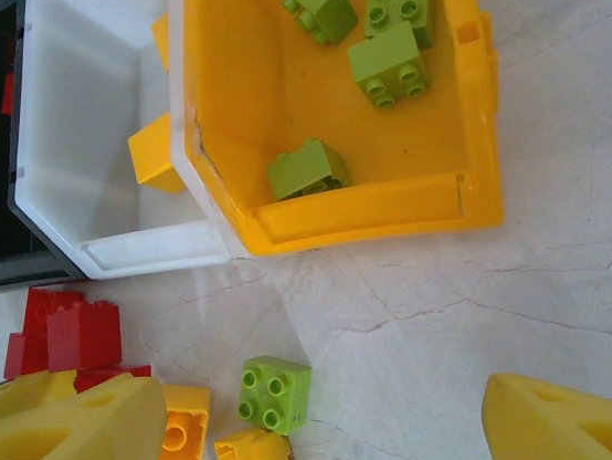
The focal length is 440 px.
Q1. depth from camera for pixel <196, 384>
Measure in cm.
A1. It's roughly 26.6cm from the lens.

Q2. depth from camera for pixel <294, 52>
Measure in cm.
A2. It's roughly 26.0cm from the lens.

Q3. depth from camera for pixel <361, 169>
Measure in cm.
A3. It's roughly 23.0cm from the lens.

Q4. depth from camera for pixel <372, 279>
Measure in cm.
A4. It's roughly 22.5cm from the lens.

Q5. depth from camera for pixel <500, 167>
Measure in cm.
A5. It's roughly 20.4cm from the lens.

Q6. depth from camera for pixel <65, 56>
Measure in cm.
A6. It's roughly 26.9cm from the lens.

